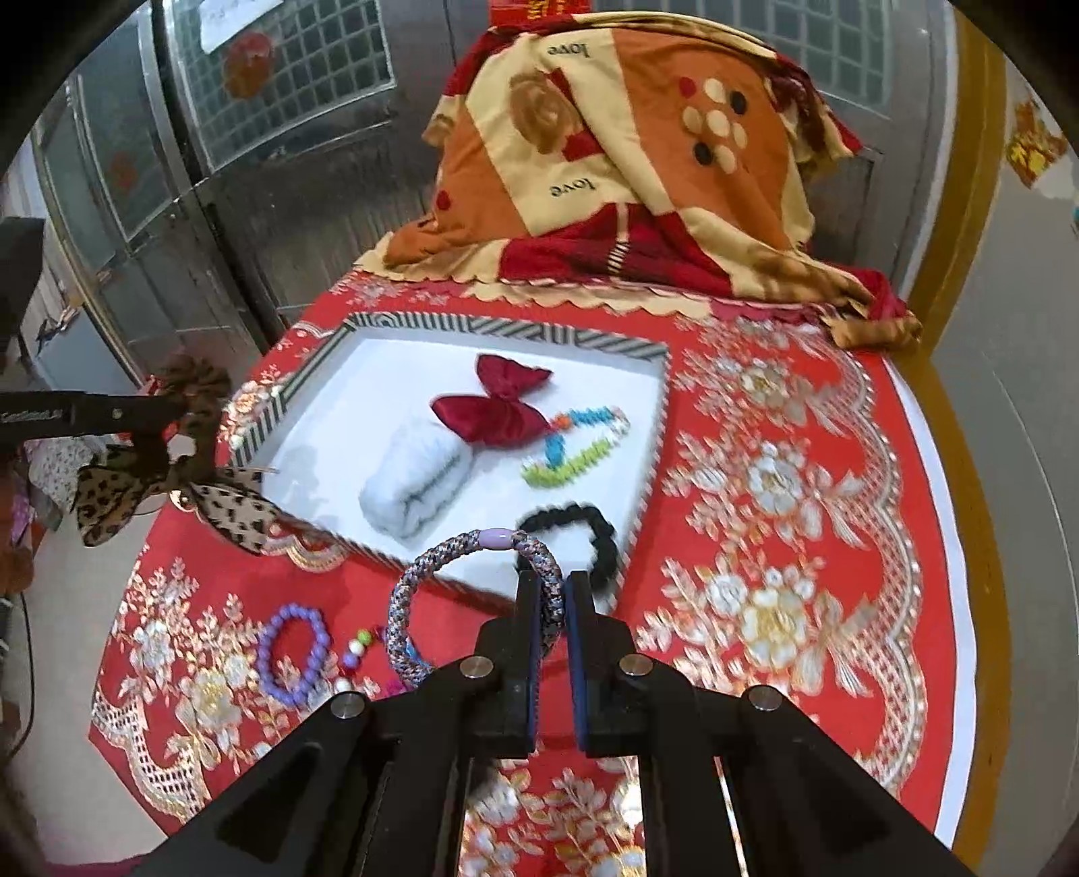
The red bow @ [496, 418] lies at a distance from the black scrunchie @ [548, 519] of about 8.5 centimeters.
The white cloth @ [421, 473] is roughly 5.5 centimeters across.
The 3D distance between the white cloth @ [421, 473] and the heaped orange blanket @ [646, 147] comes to 48.1 centimeters.
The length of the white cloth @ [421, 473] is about 8.1 centimeters.
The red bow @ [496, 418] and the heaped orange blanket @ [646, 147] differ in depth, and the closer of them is the red bow.
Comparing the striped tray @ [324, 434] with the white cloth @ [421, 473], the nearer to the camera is the white cloth.
